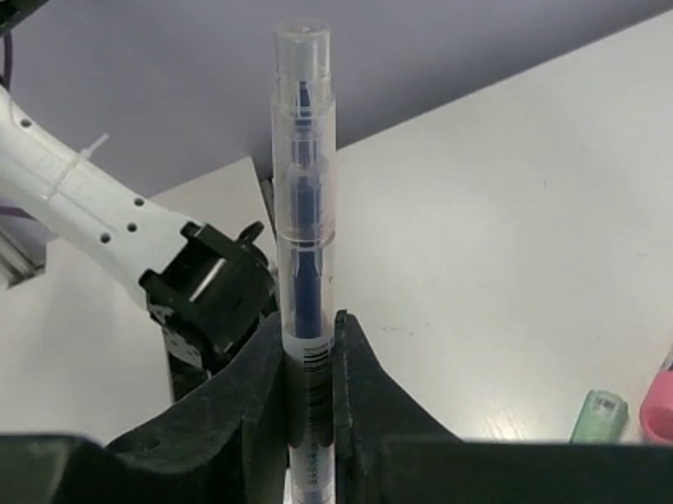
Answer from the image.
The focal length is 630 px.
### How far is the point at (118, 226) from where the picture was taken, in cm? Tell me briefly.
Estimated at 43.5 centimeters.

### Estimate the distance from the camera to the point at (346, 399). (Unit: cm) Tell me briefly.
Somewhere near 9.3 centimeters.

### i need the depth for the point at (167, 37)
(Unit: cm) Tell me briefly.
62.7 centimeters from the camera.

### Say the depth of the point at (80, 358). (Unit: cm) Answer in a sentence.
The depth is 61.5 centimeters.

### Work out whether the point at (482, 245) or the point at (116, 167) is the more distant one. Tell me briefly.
The point at (116, 167), by depth.

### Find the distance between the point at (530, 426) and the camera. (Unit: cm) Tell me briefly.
43.8 centimeters, roughly.

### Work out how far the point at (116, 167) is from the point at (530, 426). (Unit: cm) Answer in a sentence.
They're about 52.0 centimeters apart.

